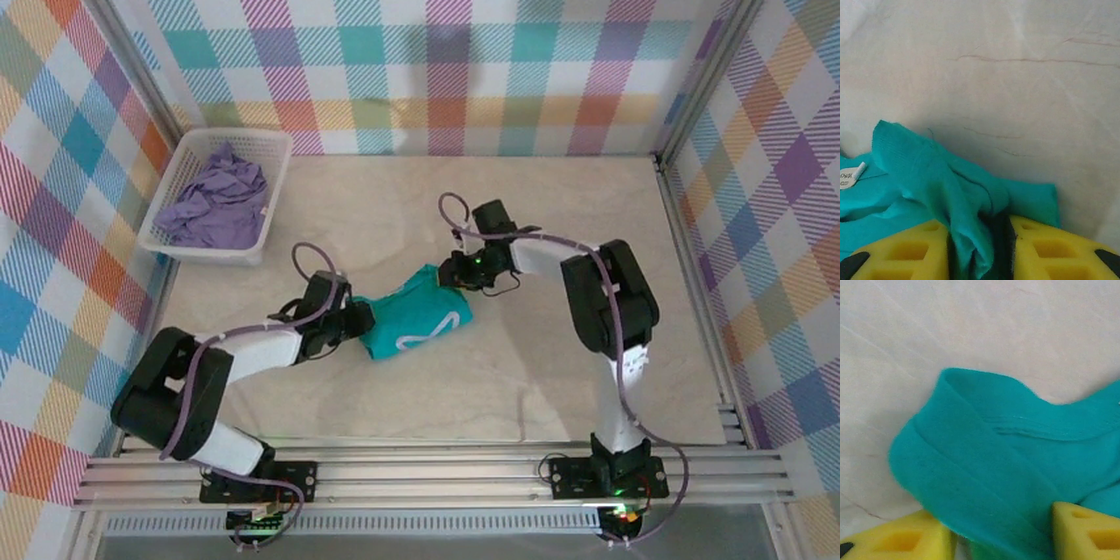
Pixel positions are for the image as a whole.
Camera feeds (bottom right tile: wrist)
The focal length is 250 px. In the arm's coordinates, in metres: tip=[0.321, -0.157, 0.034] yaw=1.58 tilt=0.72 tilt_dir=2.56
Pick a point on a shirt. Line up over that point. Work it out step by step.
Shirt: at (1012, 458)
Spot straight below the gripper: (1003, 515)
Offset right in the image ≈ 0.000 m
Offset up in the image ≈ 0.021 m
Image right, in the arm's axes = (cos(yaw), sin(yaw)) = (cos(1.58), sin(1.58)) = (-0.009, 1.000)
Image up, in the arm's axes = (-sin(yaw), cos(yaw)) = (-1.000, -0.009)
Move = offset right × image right + offset up × image up = 0.000 × (-0.009, 1.000) + 0.021 × (-1.000, -0.009) = (-0.021, 0.000) m
New position = tip + move = (0.321, -0.157) + (-0.021, 0.000) = (0.300, -0.157) m
Distance to move = √((-0.021)² + 0.000²) = 0.021 m
Already lined up (within 0.02 m)? 0.021 ≥ 0.02, so no
